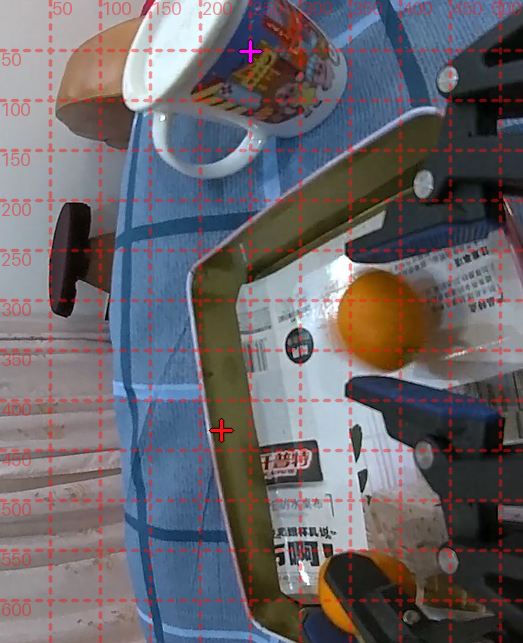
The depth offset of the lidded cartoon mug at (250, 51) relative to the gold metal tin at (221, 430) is -5.6 cm.
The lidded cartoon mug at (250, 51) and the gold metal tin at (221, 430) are 18.1 cm apart.
